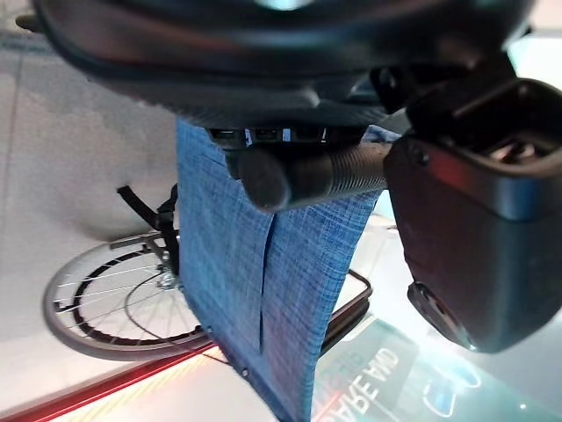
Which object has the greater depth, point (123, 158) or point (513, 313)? Point (123, 158), by depth.
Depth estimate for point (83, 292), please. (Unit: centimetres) I'd estimate 64.7 cm.
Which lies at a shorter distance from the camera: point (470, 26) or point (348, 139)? Point (470, 26) is the nearer one.
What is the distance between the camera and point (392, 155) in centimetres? About 6.6 cm from the camera.
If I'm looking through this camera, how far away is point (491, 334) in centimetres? 6.6 cm.
